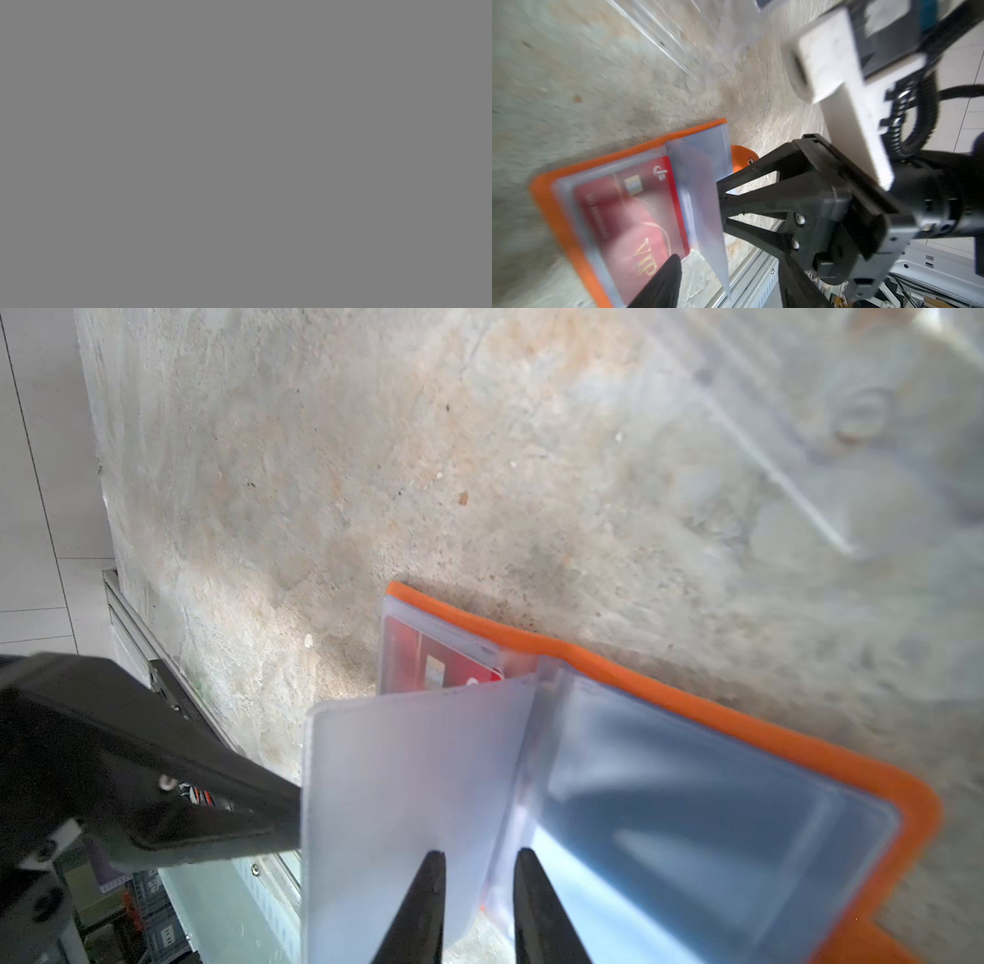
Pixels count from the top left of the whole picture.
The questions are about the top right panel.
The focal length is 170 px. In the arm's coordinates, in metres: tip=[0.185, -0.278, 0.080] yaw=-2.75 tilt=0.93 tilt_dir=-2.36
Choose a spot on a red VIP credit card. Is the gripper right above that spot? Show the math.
Red VIP credit card: pixel (633, 213)
Where the gripper would land: (658, 223)
Error right in the image ≈ -0.018 m
Error up in the image ≈ 0.014 m
Image right, in the arm's axes = (cos(yaw), sin(yaw)) = (cos(-2.75), sin(-2.75)) = (-0.924, -0.382)
Image up, in the arm's axes = (-sin(yaw), cos(yaw)) = (0.382, -0.924)
Move = error right * image right + error up * image up = -0.018 * (-0.924, -0.382) + 0.014 * (0.382, -0.924) = (0.022, -0.006) m
Goal = tip + move = (0.185, -0.278) + (0.022, -0.006) = (0.207, -0.284) m
Length of the move = sqrt(0.022^2 + (-0.006)^2) = 0.023 m
Lined up (within 0.02 m)? 0.023 >= 0.02, so no
